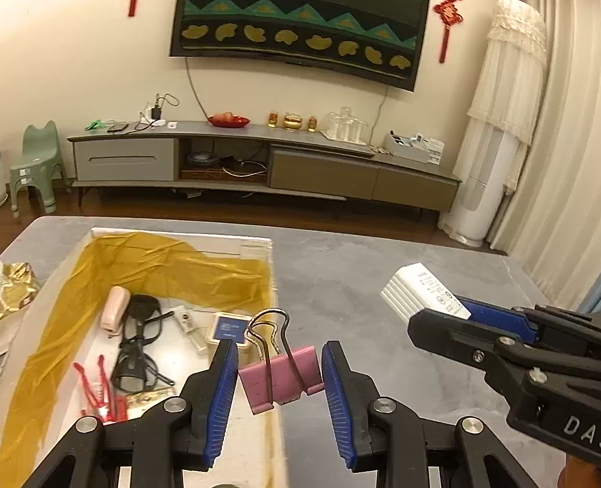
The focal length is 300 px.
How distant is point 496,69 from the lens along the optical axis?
132.0 centimetres

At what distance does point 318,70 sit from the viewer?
157.5 cm

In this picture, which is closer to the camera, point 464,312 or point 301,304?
point 464,312

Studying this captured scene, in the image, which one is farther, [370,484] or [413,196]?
[413,196]

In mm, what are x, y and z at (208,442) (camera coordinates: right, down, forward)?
(-24, 54, 66)

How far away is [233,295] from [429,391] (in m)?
0.288

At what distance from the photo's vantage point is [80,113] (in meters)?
1.377

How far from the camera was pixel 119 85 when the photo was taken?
1.366m

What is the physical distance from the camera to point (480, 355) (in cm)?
9.8

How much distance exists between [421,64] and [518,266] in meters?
1.539

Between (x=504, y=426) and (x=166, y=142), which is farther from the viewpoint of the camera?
(x=166, y=142)

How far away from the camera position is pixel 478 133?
157.9 cm

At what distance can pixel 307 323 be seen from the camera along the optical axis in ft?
1.321

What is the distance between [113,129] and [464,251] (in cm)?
168.7

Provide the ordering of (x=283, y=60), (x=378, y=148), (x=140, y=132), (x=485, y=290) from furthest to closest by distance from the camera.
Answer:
(x=378, y=148) → (x=283, y=60) → (x=140, y=132) → (x=485, y=290)

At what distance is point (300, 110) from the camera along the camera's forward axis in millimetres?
1699

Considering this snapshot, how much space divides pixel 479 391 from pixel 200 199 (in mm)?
1683

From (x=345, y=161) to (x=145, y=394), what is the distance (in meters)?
1.464

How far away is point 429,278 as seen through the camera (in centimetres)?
14.8

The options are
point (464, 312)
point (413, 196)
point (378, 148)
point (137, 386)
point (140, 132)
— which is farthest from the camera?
point (378, 148)

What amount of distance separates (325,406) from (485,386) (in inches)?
9.89

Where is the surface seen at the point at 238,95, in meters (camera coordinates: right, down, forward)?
(-0.345, -0.880, 1.581)

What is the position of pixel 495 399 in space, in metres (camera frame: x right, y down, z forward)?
(0.288, 0.214, 0.323)
